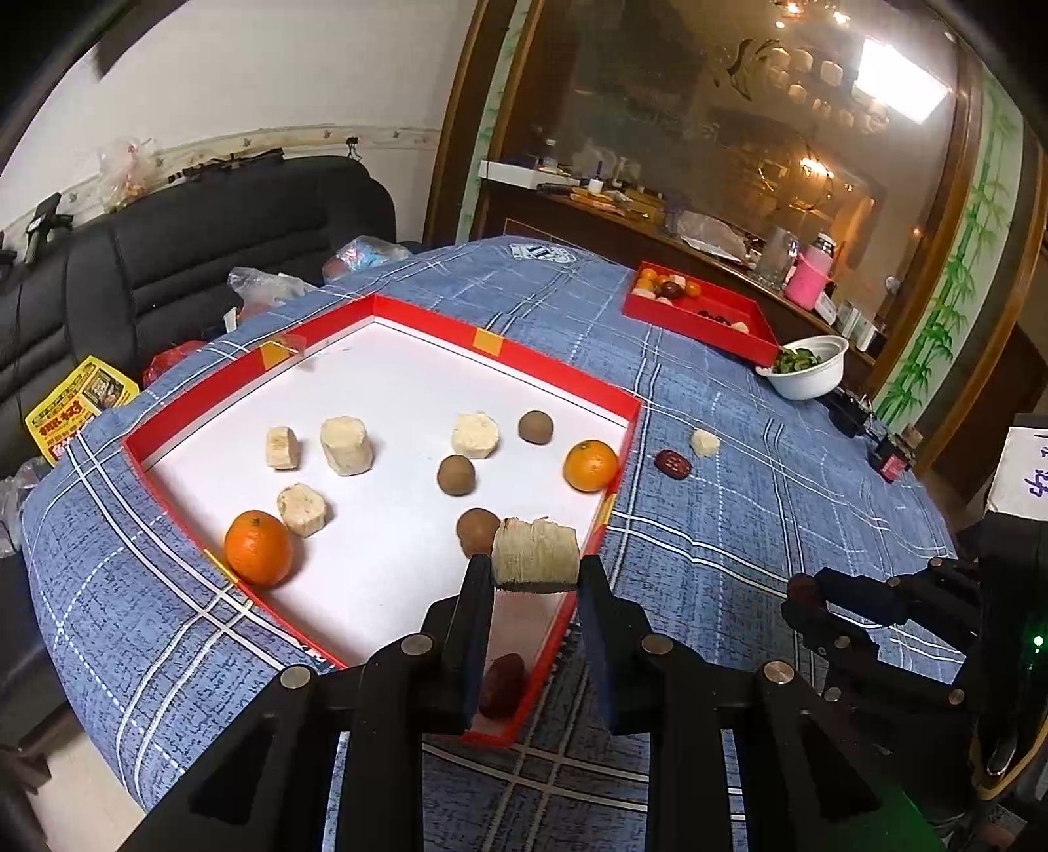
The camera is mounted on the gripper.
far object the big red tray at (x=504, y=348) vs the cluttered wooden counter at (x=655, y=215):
The cluttered wooden counter.
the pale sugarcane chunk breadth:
24 mm.
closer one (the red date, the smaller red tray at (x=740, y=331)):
The red date.
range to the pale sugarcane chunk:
108 mm.
